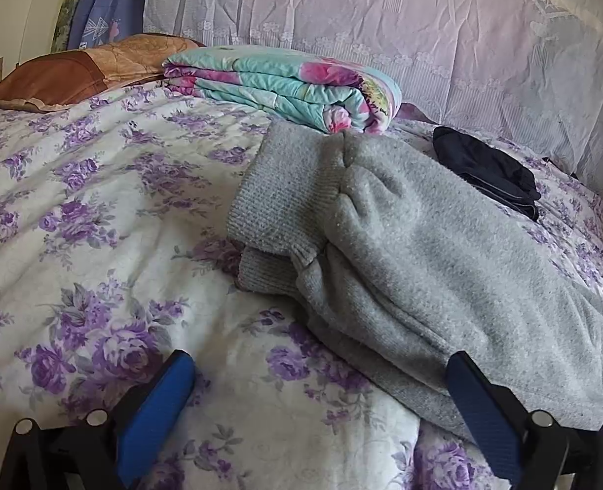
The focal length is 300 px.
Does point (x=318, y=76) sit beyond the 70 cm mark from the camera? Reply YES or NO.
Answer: NO.
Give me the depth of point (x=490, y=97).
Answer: 66.1 cm.
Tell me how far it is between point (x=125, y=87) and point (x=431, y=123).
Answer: 76.9 cm.
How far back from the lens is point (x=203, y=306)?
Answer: 12.5 cm.
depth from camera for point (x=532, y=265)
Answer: 16.1 cm.
